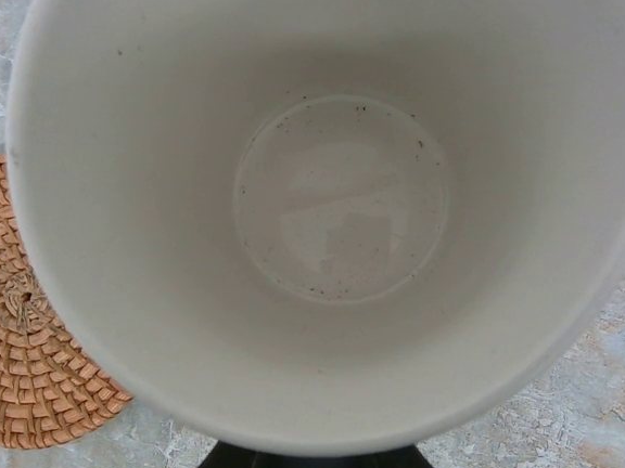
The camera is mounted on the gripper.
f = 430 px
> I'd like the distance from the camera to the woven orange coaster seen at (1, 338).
148 mm
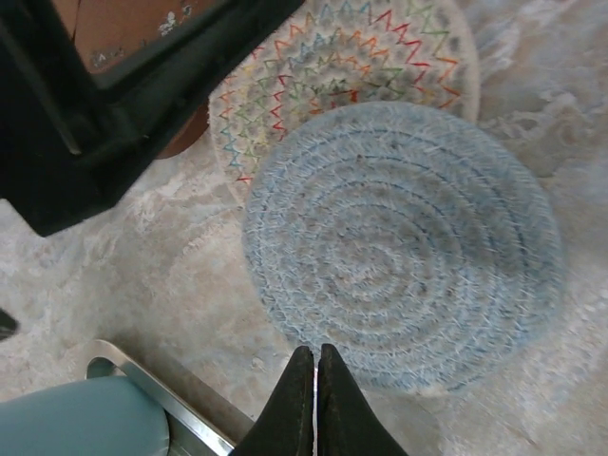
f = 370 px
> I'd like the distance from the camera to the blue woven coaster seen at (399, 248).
128 mm
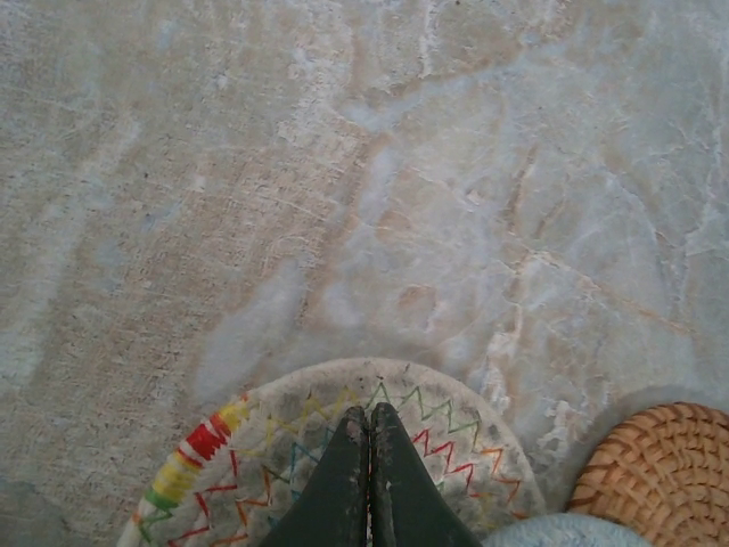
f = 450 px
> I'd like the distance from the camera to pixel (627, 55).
167 mm
